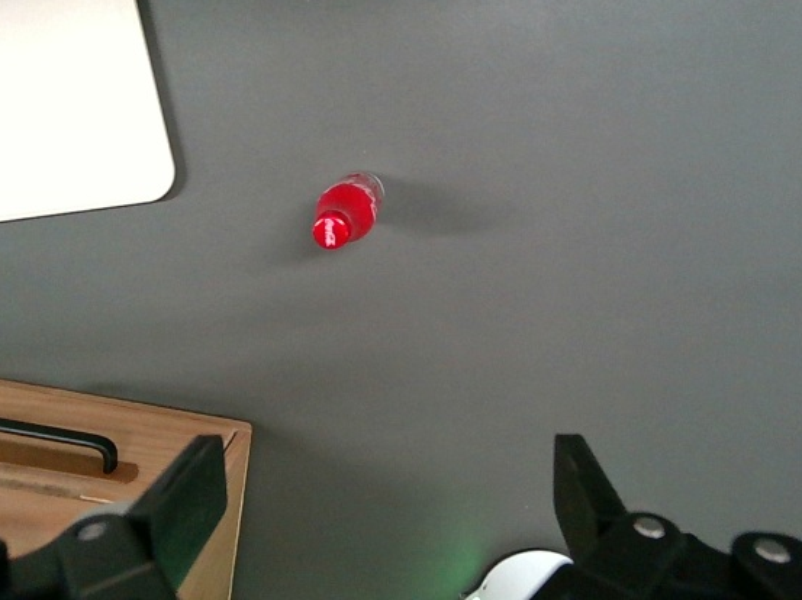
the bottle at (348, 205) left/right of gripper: left
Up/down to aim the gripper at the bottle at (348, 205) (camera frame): up
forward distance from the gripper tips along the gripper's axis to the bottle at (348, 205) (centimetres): 30
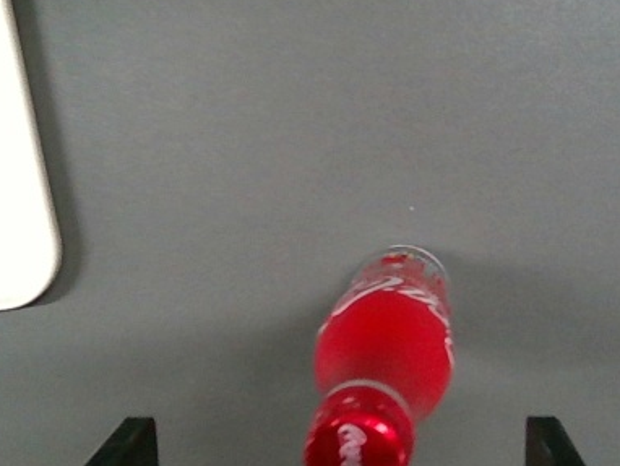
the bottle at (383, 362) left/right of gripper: right
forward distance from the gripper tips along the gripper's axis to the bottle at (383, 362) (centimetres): 3
